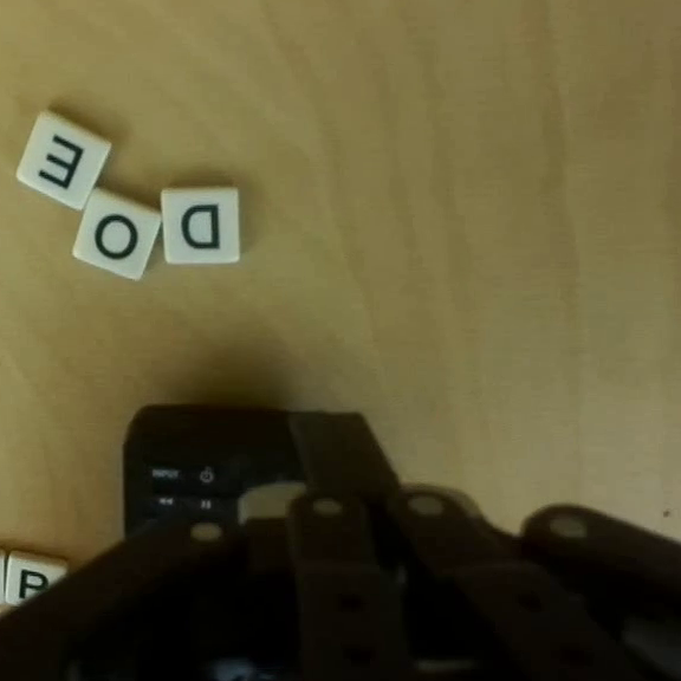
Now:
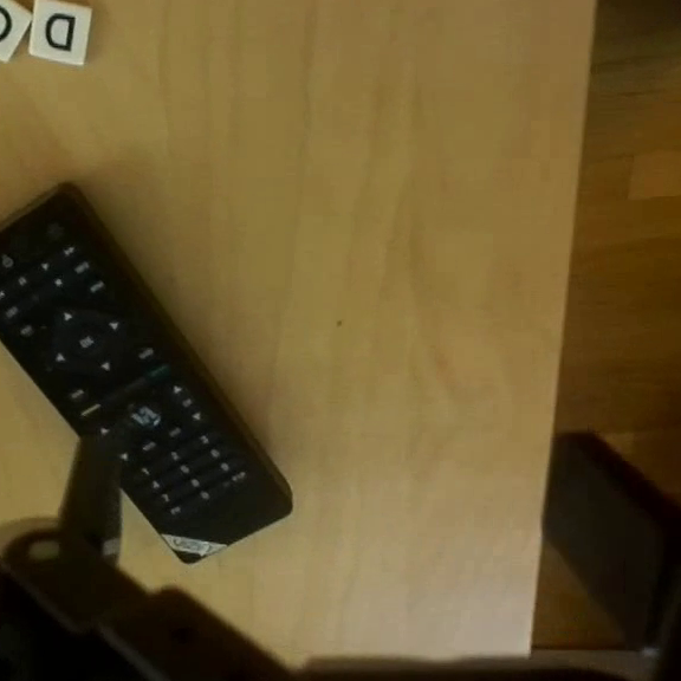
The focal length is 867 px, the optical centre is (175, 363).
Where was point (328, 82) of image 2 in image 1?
[591, 201]
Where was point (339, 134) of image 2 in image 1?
[622, 266]
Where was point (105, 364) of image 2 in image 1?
hidden
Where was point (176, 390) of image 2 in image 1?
hidden
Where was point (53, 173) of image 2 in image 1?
[224, 391]
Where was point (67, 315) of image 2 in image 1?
hidden
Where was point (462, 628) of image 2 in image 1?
out of view
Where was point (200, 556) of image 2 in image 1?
out of view
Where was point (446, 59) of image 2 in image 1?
out of view
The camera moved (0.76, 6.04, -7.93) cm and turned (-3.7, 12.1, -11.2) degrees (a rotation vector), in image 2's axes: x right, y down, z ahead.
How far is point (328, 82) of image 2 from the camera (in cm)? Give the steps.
In image 1: (591, 201)
Lens distortion: small
Without the rotation = (591, 201) rotated by (3.7, -12.1, 11.2) degrees = (414, 219)
Parallax in y = 219 − 82 = 137 px
Pixels from centre = 219 − 363 = -144 px
Depth = (focal length × move down − pixels from centre × move ahead) / parallax = (867 × 6.04 − (-144) × (-7.93)) / 137 = (5236.68 − 1141.92) / 137 = 4094.76 / 137 = 29.9 cm
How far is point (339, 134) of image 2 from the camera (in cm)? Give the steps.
In image 1: (622, 266)
Lens distortion: small
Without the rotation = (622, 266) rotated by (3.7, -12.1, 11.2) degrees = (427, 285)
Parallax in y = 285 − 134 = 151 px
Pixels from centre = 285 − 363 = -78 px
Depth = (focal length × move down − pixels from centre × move ahead) / parallax = (867 × 6.04 − (-78) × (-7.93)) / 151 = (5236.68 − 618.54) / 151 = 4618.14 / 151 = 30.6 cm
